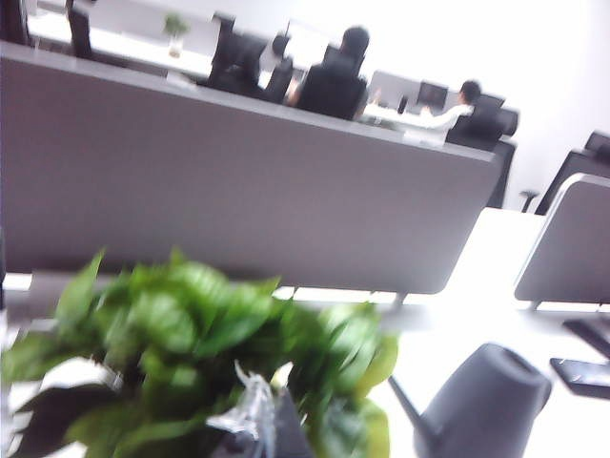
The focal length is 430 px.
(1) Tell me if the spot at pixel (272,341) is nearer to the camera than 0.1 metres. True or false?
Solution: false
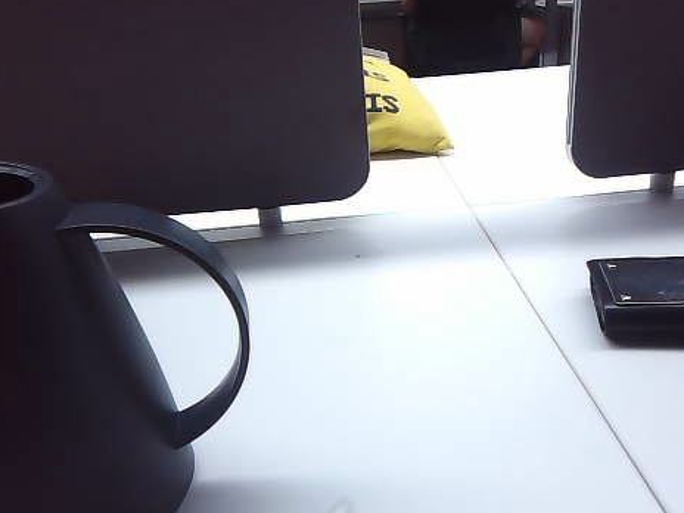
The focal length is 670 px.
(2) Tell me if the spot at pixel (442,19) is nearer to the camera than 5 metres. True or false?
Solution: true
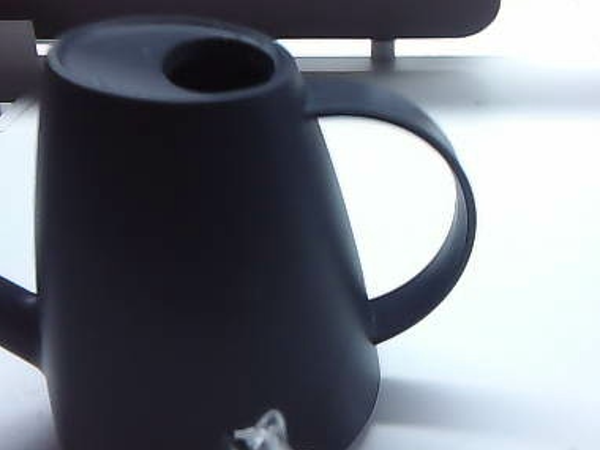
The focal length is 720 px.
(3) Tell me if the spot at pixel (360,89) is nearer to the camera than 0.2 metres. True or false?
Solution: false
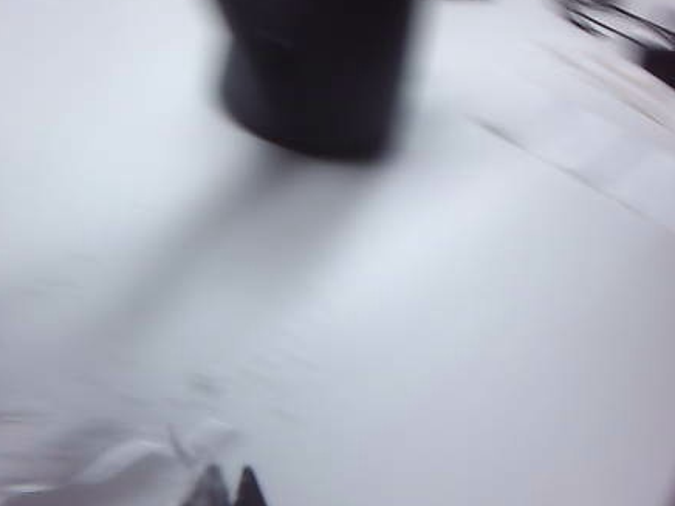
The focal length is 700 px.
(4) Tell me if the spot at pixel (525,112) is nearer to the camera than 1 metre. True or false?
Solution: true
